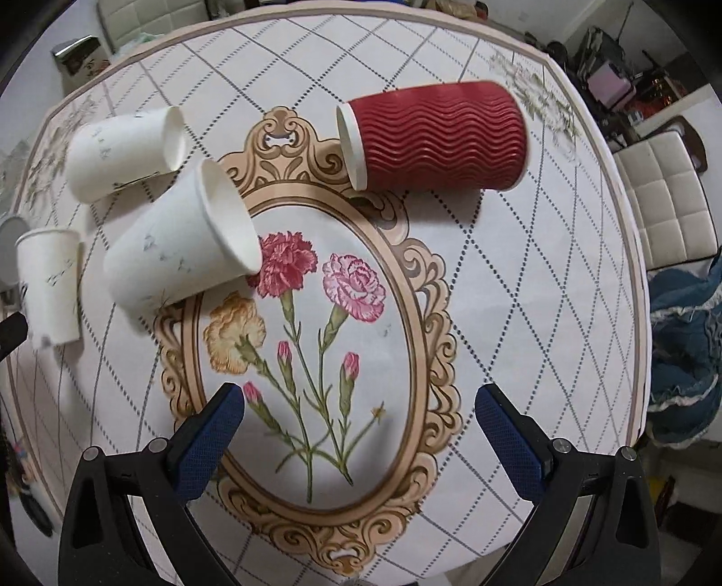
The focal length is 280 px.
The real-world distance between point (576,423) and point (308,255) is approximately 30.8 centimetres.
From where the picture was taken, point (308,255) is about 17.9 centimetres away.
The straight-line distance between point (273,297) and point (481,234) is 16.2 centimetres.
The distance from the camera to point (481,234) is 19.9 centimetres.
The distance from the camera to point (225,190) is 15.2 centimetres.
